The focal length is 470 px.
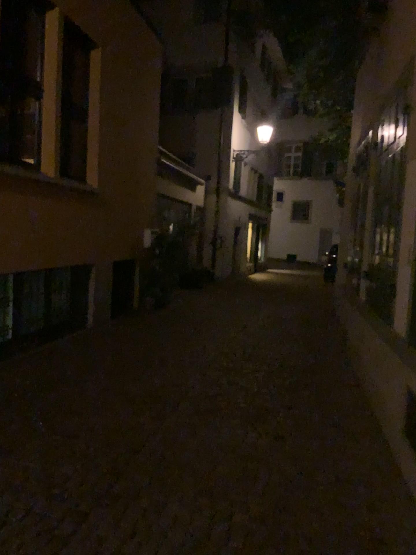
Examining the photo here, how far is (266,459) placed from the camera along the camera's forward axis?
3297mm

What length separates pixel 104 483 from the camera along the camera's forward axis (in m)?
2.92

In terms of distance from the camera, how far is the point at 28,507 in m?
2.61

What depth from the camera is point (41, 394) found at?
4.14 metres

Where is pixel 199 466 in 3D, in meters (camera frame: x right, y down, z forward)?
(-0.05, 1.33, 3.19)

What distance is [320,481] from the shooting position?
3016 millimetres

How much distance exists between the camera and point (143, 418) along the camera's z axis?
3898mm

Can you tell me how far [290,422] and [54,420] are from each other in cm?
194

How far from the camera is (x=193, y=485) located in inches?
116

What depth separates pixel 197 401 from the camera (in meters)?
4.38

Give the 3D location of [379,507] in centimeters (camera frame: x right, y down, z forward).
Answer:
(101, 139, 274)

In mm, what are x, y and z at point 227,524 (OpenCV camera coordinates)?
(112, 1397, 2570)

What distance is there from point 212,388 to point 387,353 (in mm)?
1770

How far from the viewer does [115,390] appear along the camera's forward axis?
447 cm
